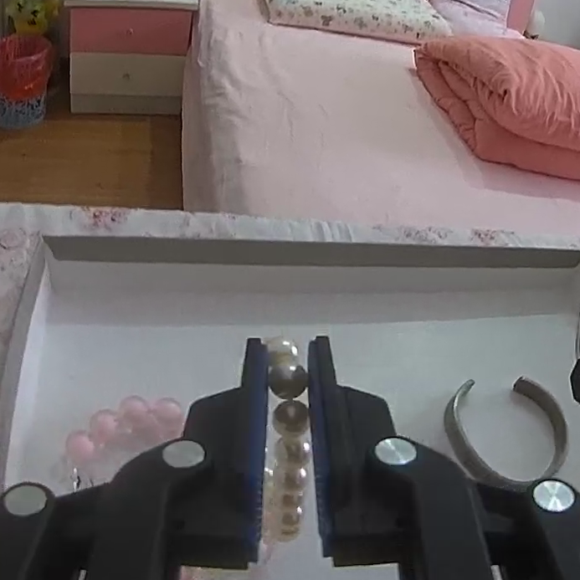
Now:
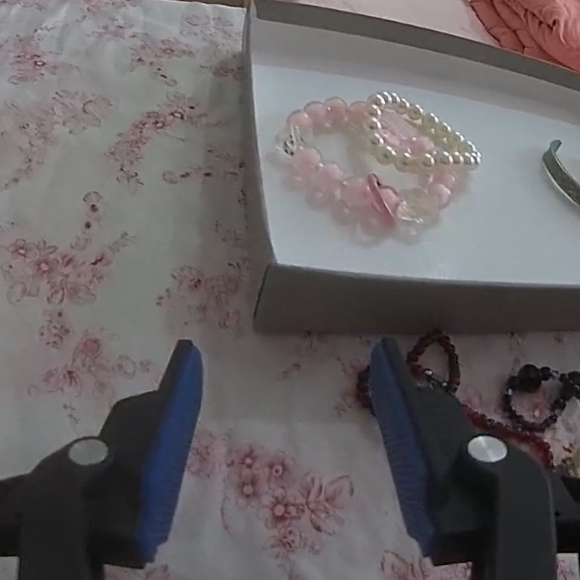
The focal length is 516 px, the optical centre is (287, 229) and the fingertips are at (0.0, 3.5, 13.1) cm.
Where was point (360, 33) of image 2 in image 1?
[198, 260]
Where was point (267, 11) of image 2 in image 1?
[64, 245]
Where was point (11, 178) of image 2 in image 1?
out of view
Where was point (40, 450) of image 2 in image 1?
out of view
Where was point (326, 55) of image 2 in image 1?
[152, 294]
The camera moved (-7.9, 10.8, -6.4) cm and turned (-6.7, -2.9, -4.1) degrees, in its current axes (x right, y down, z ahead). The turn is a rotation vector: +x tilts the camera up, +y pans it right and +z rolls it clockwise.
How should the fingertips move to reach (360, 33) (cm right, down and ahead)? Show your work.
Same point in image 1: (198, 260)
Lens distortion: too large to triangulate
Depth ≈ 30.9 cm
Right of the camera ≈ 4.6 cm
Down from the camera ≈ -12.5 cm
From the fingertips = (right, down, depth) − fingertips = (4.6, -12.5, 30.9) − (0.0, 3.5, 13.1) = (4.6, -16.0, 17.8) cm
Would closing now pinch that exact spot? no
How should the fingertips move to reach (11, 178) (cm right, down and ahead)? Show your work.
Same point in image 1: out of view, so can't triangulate
Depth ≈ 19.7 cm
Right of the camera ≈ -11.8 cm
Down from the camera ≈ -2.2 cm
From the fingertips = (right, down, depth) − fingertips = (-11.8, -2.2, 19.7) − (0.0, 3.5, 13.1) = (-11.8, -5.7, 6.6) cm
Would closing now pinch that exact spot? no
